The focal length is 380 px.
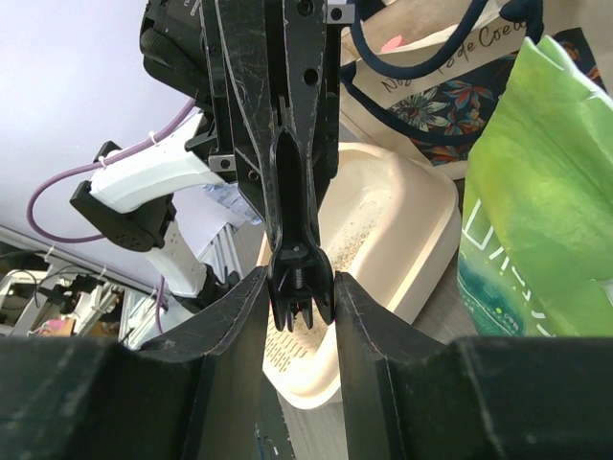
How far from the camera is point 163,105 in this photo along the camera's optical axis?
2.709 ft

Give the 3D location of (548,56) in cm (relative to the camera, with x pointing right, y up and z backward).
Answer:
(11.9, 8.6, -18.4)

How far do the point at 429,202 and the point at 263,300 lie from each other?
355 millimetres

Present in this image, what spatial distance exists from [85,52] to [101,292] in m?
1.096

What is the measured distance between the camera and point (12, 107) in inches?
28.97

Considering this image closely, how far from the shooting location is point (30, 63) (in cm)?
71.0

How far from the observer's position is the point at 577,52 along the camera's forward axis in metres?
0.359

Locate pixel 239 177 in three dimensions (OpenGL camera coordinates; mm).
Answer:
(-39, 30, -215)

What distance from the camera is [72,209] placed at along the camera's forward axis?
860mm

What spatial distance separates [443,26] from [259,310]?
1.562 ft

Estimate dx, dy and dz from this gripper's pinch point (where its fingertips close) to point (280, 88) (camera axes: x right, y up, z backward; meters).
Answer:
(-0.010, 0.085, -0.029)

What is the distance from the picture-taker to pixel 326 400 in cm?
43.1

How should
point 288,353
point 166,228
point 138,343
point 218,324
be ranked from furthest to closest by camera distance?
point 138,343 → point 166,228 → point 288,353 → point 218,324

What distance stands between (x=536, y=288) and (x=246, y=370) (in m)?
0.193

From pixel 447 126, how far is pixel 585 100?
327 mm

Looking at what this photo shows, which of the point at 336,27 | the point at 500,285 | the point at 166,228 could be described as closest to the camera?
the point at 336,27

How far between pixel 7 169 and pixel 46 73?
22.7cm

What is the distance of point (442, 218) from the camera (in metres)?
0.441

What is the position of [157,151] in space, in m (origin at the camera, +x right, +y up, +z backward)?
(-0.155, 0.080, -0.384)

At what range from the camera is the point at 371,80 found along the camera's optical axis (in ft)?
1.471

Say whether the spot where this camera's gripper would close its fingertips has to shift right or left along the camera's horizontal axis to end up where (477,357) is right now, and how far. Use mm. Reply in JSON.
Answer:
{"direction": "right", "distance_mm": 18}

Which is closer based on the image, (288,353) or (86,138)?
(288,353)

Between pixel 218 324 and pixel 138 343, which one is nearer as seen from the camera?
pixel 218 324

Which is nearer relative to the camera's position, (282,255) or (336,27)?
(282,255)

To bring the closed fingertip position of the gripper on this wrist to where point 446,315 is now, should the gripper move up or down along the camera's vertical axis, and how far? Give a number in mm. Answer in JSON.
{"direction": "down", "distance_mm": 89}

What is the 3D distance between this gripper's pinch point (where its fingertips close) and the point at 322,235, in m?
0.524

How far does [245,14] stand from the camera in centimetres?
16.6
